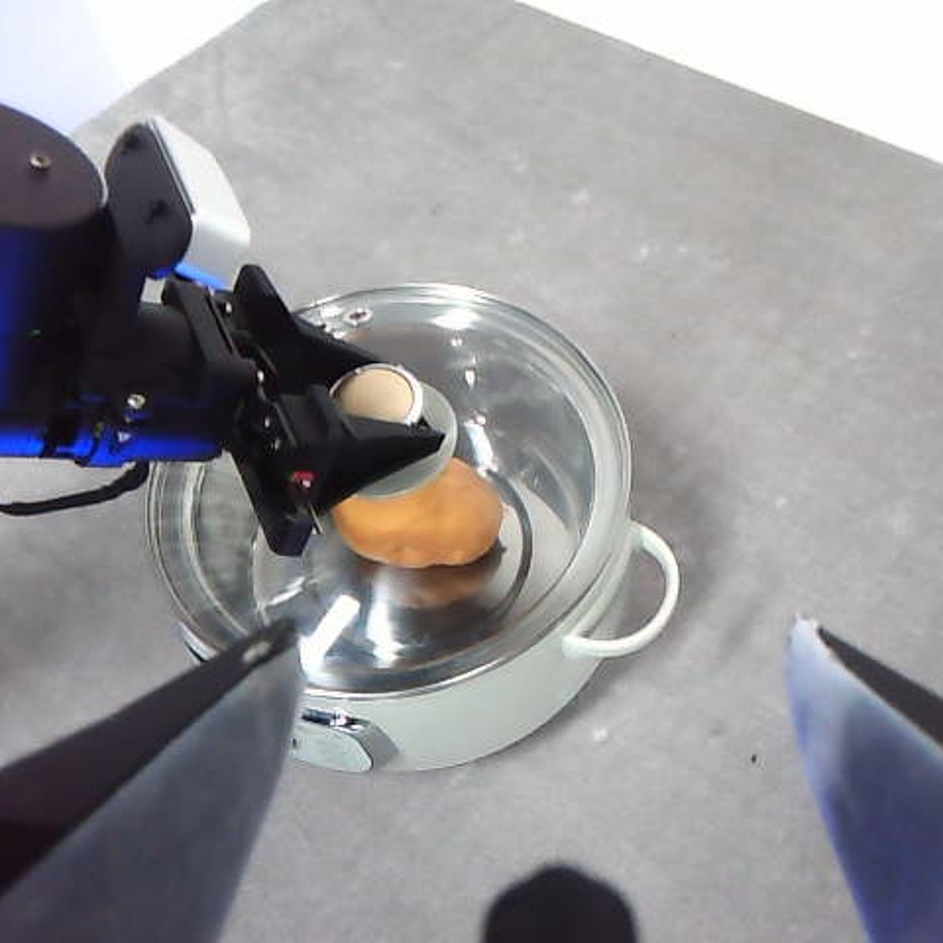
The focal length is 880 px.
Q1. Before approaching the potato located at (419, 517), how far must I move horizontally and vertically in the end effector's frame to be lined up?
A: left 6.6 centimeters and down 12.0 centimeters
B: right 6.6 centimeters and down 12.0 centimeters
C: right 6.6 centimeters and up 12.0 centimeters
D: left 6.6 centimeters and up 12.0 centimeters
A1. A

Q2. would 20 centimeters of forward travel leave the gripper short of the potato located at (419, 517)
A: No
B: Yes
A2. B

